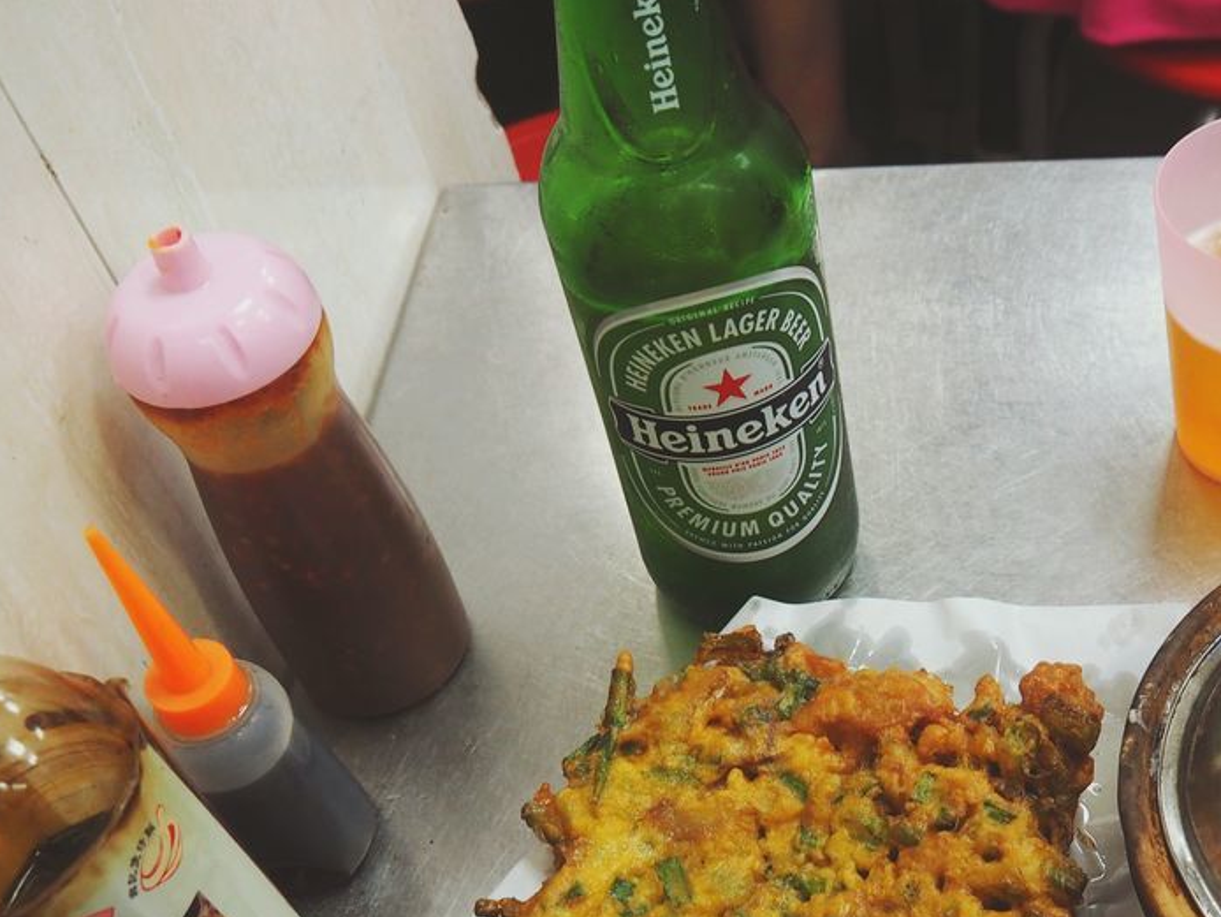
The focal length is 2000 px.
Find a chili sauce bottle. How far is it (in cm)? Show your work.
Pixel: (287, 470)
Edge pixels: (162, 233), (414, 701)
Apparent size = √((414 - 162)² + (701 - 233)²) = 532 px
True size ≈ 15.7 cm
Depth = focal length × true size / apparent size = 2000 × 15.7 / 532 = 59.0 cm
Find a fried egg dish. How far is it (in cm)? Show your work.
Pixel: (806, 880)
Edge pixels: (481, 912), (1072, 840)
Apparent size = √((1072 - 481)² + (912 - 840)²) = 595 px
True size ≈ 17.2 cm
Depth = focal length × true size / apparent size = 2000 × 17.2 / 595 = 57.8 cm
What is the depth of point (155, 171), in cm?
62.3
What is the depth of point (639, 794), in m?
0.60
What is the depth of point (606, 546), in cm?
73.3
